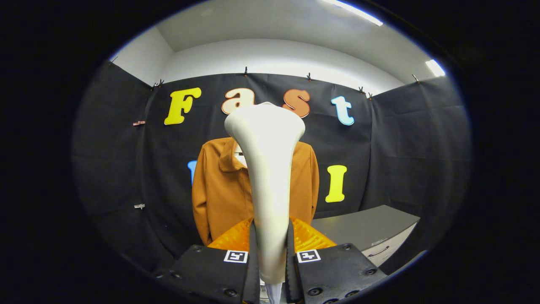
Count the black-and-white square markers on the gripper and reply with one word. Two
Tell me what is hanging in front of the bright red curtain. The curtain is black, not red, and a brownish-orange garment is in front of it.
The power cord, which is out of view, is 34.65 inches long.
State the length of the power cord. 34.65 inches
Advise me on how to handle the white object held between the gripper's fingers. Grip it firmly around its narrow handle and keep its wide head pointed away from you.
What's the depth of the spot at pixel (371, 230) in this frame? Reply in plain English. It's 36.4 centimetres away.
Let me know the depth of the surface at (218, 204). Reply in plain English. That's 39.4 centimetres.
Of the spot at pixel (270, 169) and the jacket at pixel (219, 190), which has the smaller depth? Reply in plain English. It's the spot at pixel (270, 169).
